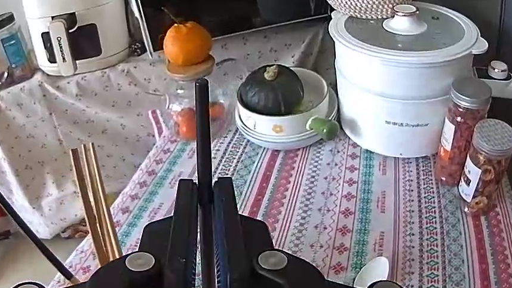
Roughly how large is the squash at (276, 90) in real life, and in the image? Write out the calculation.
Physical size ≈ 10.4 cm
Edges: (238, 90), (303, 90)
Apparent size = 303 - 238 = 65 px
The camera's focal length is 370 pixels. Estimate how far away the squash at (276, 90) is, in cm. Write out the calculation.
Depth = focal length * physical size / apparent size = 370 * 10.4 / 65 = 59.2 cm
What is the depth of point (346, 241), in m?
0.405
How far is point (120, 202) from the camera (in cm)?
53.9
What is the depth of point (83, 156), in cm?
33.7
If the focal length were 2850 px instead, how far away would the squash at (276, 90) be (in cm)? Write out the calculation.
Depth = focal length * physical size / apparent size = 2850 * 10.4 / 65 = 456.0 cm
